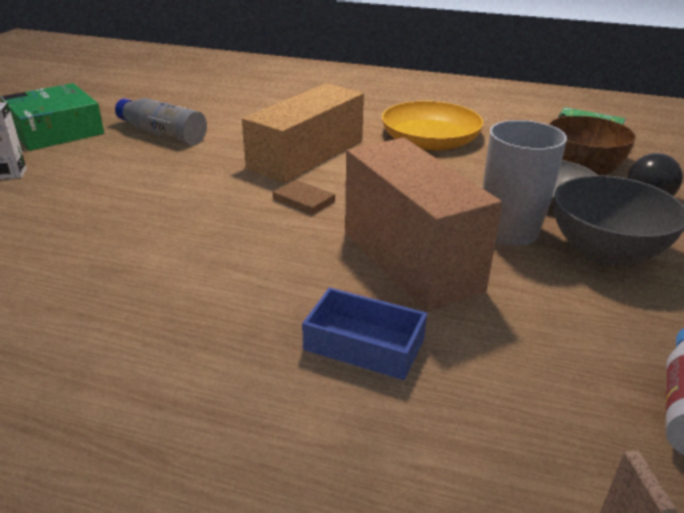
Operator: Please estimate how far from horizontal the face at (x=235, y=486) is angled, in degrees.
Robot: ~0 degrees
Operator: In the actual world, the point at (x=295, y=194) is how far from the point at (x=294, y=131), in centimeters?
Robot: ~8.0 cm
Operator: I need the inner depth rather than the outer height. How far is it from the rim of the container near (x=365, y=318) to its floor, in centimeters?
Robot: ~2.5 cm
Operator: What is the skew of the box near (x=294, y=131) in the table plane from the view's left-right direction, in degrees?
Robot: ~54 degrees
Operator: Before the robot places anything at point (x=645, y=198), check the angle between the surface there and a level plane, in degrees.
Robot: ~77 degrees
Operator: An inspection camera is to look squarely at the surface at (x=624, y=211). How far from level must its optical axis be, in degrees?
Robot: ~35 degrees
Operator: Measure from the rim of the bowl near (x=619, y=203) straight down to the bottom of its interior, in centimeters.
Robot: ~5.3 cm
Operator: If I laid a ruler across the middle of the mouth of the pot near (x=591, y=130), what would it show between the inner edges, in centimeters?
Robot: ~10.2 cm
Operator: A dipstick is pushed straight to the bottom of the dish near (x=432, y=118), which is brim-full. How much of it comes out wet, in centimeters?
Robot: ~2.2 cm
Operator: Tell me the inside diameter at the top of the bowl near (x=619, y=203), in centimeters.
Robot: ~11.6 cm
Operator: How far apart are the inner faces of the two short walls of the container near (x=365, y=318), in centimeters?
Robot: ~8.1 cm
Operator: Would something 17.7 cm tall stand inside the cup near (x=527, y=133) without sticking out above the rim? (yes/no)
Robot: No
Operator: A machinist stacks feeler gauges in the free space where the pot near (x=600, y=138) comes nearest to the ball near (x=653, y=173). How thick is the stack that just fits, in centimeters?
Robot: ~2.8 cm
